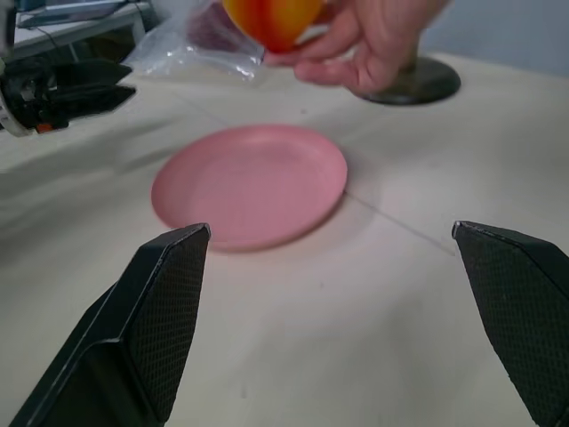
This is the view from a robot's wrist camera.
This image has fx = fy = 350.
[request] Where along the depth axis is point 60,81, counting from the camera? In cm, please. Answer in JSON.
[reply] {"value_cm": 33.3}
[request] i need the depth for point 366,103
In cm, please. Answer in JSON.
[reply] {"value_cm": 49.3}
[request] How far is point 475,287 located from point 563,277? In cm, please. Answer in JSON.
[reply] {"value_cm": 2.8}
[request] Say which is nearer to the lens: point 300,204 or point 180,304. Answer in JSON.
[reply] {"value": "point 180,304"}
[request] How far into the scene is point 125,313, counting from the camera? In cm, please. Answer in JSON.
[reply] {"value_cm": 6.0}
[request] Which of point 475,287 and point 563,277 is at the greater distance from the camera? Answer in JSON.
[reply] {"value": "point 475,287"}
[request] How long would a straight line from point 300,204 to point 125,313 be? In cm, please. Answer in JSON.
[reply] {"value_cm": 28.0}
[request] What is the true 3D distance from point 180,304 to point 60,81? In cm, please. Answer in JSON.
[reply] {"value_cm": 35.0}
